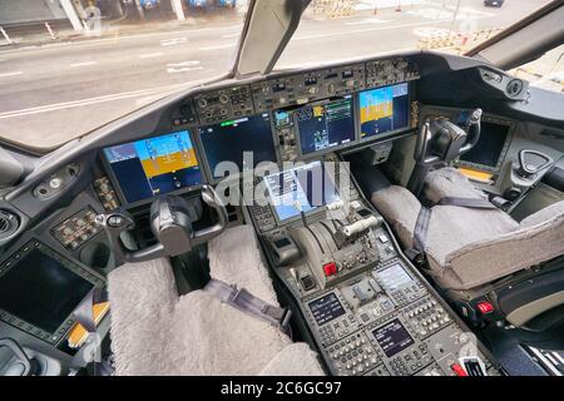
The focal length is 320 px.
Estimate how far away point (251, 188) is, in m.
1.30
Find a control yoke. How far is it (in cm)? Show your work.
Location: (166, 227)
Edges: (109, 239), (226, 212)
Size in the image = √((226 - 109)² + (239 - 212)²) = 120 px
Real size ≈ 36.4 cm
Distance = focal length × real size / size in the image = 320 × 36.4 / 120 = 97.1 cm
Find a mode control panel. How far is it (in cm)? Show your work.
Location: (307, 87)
Edges: (253, 98), (364, 75)
Size in the image = √((364 - 253)² + (98 - 75)²) = 113 px
Real size ≈ 43.0 cm
Distance = focal length × real size / size in the image = 320 × 43.0 / 113 = 121.8 cm
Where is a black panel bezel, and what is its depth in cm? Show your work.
Location: (152, 198)
Edges: (109, 178), (199, 156)
Size in the image = √((199 - 109)² + (178 - 156)²) = 93 px
Real size ≈ 32.4 cm
Distance = focal length × real size / size in the image = 320 × 32.4 / 93 = 111.5 cm
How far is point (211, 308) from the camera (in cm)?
93.3
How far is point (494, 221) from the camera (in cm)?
127.8
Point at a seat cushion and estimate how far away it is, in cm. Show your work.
Location: (199, 318)
Edges: (112, 311), (315, 354)
Size in the image = √((315 - 112)² + (354 - 311)²) = 208 px
Real size ≈ 56.7 cm
Distance = focal length × real size / size in the image = 320 × 56.7 / 208 = 87.2 cm
